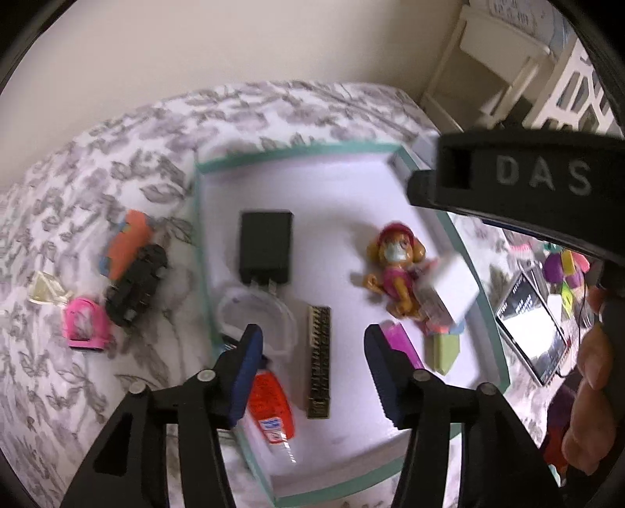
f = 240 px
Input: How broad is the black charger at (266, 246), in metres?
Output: Best guess: 0.038 m.
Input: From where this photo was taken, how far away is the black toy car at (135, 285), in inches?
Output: 6.0 in from the camera.
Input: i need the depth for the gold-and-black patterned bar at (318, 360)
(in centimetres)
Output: Maybe 15.4 cm.
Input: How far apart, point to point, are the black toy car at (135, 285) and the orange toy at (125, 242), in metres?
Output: Just about 0.049 m.
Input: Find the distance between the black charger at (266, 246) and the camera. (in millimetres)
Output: Estimated at 169 mm.
